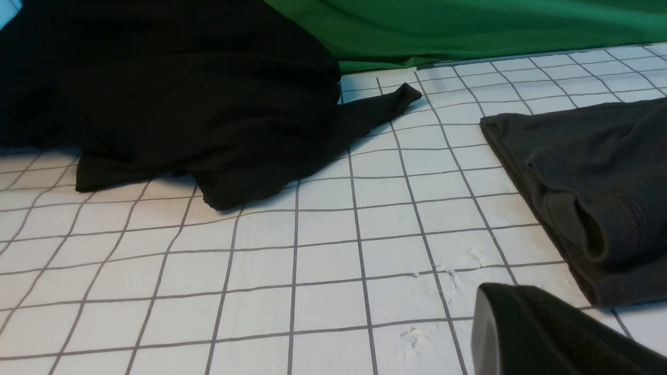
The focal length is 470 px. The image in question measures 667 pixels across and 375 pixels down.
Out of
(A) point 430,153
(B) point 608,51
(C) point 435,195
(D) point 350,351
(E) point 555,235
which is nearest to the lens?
(D) point 350,351

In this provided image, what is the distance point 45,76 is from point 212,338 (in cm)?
31.0

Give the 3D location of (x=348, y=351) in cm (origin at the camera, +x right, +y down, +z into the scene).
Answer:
(0.8, 9.1, 27.1)

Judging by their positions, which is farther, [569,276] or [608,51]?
[608,51]

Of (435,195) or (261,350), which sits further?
(435,195)

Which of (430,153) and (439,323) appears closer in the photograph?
(439,323)

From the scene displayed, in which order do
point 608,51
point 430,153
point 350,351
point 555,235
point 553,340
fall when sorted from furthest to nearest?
point 608,51, point 430,153, point 555,235, point 350,351, point 553,340

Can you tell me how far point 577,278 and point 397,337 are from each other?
12.1 cm

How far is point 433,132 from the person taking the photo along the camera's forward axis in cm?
46.9

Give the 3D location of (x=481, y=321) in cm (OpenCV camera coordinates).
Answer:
(3.5, 3.0, 11.2)

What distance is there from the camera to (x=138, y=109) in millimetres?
400

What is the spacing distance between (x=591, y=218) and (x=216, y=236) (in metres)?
0.261

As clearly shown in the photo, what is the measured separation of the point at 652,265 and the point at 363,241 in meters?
0.180

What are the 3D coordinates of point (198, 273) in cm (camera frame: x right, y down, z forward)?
(-9.8, 5.7, 33.6)

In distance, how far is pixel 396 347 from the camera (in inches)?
10.65

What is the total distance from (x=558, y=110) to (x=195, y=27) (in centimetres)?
36.4

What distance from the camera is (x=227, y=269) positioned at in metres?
0.336

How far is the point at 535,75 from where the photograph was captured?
0.550 metres

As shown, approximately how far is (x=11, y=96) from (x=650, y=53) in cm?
69.5

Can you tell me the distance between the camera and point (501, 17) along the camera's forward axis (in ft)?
1.941

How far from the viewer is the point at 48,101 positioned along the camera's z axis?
43.3 cm

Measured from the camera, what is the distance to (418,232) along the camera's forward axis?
1.151 ft

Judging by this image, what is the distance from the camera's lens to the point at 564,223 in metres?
0.305
